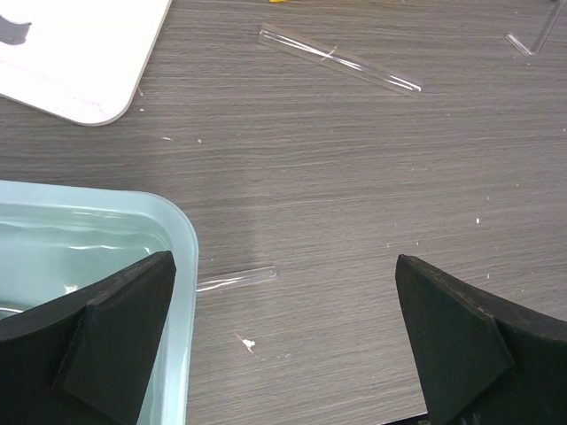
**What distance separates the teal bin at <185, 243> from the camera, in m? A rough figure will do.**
0.20 metres

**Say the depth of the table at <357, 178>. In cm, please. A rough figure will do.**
38 centimetres

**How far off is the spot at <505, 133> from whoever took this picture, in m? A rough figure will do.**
0.43 metres

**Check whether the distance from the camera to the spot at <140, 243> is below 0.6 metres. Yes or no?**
yes

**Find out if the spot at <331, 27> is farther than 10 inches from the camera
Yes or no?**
yes

